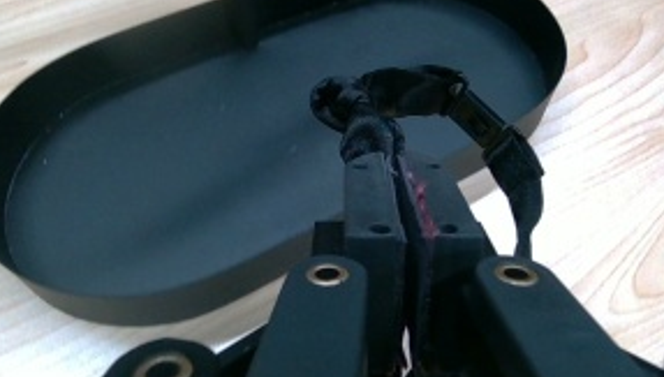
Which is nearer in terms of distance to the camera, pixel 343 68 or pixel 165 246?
pixel 165 246

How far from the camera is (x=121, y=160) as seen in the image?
0.25 meters

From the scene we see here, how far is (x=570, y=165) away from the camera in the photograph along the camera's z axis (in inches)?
9.75

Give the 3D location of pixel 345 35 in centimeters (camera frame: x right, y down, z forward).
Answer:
(0.8, -9.3, 30.2)

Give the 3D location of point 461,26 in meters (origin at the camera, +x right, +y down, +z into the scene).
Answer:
(0.081, -0.102, 0.309)

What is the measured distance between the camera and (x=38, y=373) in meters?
0.19

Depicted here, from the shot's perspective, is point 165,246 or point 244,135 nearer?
point 165,246

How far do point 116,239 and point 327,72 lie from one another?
0.14m

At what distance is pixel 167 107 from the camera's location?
0.27 metres

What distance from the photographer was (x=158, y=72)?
28.3 cm

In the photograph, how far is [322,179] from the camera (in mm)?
241

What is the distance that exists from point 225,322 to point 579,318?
164mm

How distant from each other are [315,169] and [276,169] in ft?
0.06

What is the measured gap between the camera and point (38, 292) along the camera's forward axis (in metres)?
0.19

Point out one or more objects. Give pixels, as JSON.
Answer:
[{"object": "black strap", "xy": [454, 116]}]

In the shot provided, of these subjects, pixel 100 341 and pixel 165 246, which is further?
pixel 165 246

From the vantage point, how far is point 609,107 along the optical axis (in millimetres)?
270

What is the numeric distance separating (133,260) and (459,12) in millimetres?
240
